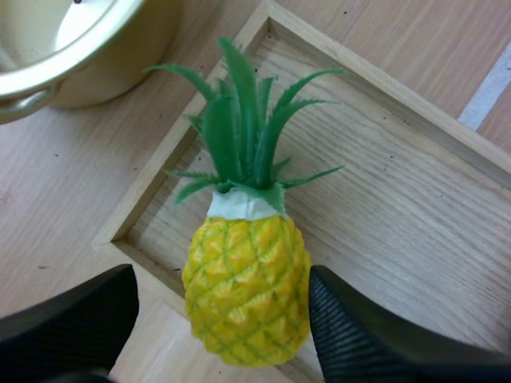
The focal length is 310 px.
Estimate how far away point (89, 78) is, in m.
0.147
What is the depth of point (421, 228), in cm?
16.5
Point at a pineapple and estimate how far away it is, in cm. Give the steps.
Position in the image: (245, 271)
Edge pixels: (245, 57), (286, 360)
Span in the image = sqrt((286 - 245)**2 + (360 - 57)**2) = 306 px
Actual span ~ 11.7 cm
Depth = focal length * actual span / span in the image = 310 * 11.7 / 306 = 11.9 cm
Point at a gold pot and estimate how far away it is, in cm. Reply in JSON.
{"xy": [104, 41], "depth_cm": 11.8}
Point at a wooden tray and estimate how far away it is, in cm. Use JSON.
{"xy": [410, 223], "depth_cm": 16.5}
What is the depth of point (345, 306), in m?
0.081
